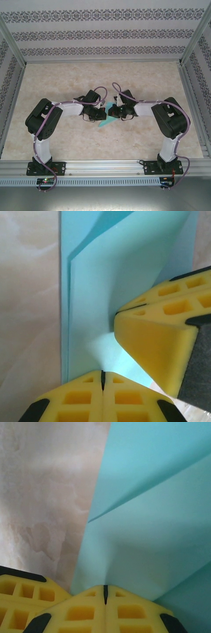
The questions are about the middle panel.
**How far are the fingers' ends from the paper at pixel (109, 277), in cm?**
About 5.5 centimetres.

